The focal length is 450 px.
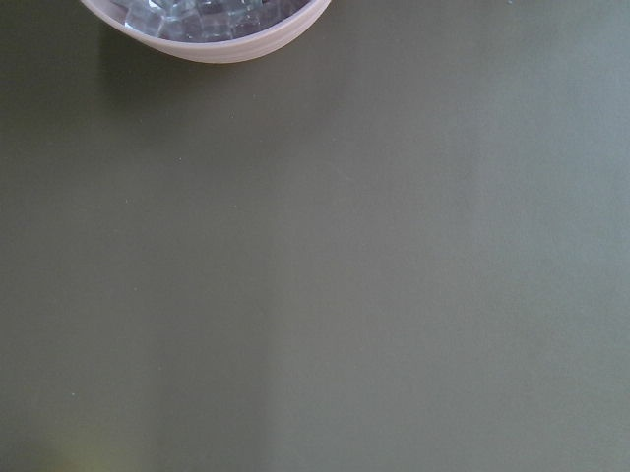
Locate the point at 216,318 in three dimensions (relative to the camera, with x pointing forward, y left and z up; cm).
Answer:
(35.8, 7.9, -6.6)

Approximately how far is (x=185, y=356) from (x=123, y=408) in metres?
0.064

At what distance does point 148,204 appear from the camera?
36.1 cm

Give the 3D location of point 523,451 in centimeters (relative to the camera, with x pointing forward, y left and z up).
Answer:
(34.9, -15.9, -16.7)

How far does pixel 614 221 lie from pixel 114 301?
39.5 centimetres

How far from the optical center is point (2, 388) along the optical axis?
1.185 feet

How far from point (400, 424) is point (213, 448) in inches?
5.78

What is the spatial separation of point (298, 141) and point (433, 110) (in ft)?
0.355

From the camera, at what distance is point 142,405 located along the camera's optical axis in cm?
35.8

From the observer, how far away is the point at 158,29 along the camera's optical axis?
30.2 cm

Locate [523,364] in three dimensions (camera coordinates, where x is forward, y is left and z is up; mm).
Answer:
(350, -159, -100)

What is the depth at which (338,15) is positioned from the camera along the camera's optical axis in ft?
1.182

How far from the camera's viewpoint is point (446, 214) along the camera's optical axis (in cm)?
35.4

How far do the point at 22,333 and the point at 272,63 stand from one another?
293 millimetres

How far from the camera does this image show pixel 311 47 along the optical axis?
0.360m

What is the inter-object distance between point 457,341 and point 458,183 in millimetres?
123

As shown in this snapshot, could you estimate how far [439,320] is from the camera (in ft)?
1.157

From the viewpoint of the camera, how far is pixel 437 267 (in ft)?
1.160
